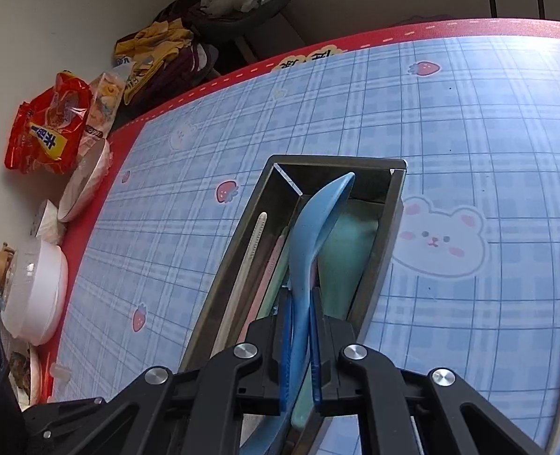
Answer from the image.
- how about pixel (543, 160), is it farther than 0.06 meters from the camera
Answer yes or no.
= Yes.
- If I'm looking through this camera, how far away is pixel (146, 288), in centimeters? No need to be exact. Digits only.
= 28
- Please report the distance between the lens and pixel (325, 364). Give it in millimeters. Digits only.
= 77
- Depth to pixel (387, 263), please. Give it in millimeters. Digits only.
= 156
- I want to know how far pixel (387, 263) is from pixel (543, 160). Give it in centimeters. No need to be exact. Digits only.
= 13
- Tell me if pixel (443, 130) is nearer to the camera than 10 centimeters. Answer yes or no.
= No.
